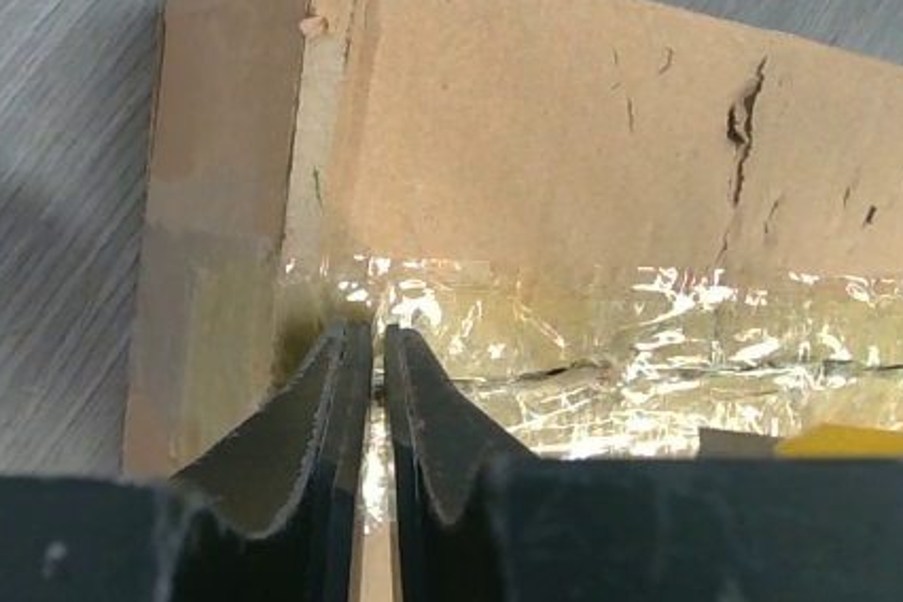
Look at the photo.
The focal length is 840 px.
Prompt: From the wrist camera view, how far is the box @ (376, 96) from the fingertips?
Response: 0.043 m

